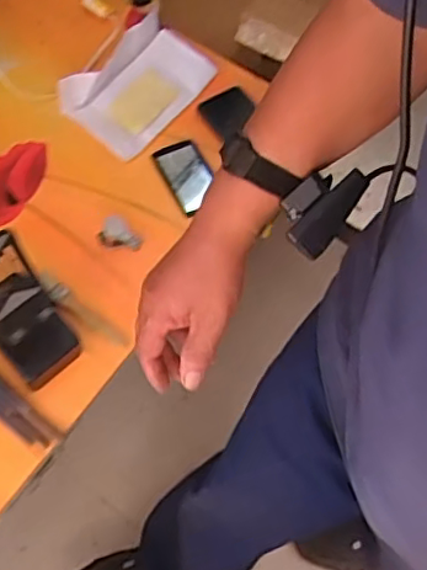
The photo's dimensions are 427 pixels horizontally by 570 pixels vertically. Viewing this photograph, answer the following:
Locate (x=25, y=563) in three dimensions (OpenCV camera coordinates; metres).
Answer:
(-0.309, 0.451, 1.152)

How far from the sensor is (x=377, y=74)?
44.8cm

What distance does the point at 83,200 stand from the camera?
872mm

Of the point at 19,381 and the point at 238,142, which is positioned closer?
the point at 238,142

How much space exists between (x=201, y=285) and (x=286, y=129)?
0.429ft

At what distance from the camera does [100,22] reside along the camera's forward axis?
97.7cm

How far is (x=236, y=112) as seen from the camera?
942 millimetres

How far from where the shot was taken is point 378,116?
0.477 metres

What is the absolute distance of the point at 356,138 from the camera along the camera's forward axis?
49.3cm

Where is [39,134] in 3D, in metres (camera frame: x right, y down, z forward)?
(-0.233, -0.202, 0.899)

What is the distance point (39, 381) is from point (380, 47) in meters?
0.517

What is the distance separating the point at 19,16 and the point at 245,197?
0.640 metres

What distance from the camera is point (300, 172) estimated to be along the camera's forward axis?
0.496 meters

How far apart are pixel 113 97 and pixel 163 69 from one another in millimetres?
80

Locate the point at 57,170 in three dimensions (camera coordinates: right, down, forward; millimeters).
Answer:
(-206, -151, 888)

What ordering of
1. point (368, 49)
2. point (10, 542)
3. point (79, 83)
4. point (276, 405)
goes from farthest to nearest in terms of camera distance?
point (10, 542), point (79, 83), point (276, 405), point (368, 49)

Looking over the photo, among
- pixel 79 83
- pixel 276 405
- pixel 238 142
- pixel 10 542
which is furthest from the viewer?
pixel 10 542

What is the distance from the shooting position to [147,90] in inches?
36.48

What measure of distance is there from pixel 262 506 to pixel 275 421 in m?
0.105

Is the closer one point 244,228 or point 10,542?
point 244,228

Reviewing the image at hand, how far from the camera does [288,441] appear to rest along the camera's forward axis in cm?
71.9

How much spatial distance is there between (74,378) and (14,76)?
442mm

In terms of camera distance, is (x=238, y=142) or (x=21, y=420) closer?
(x=238, y=142)
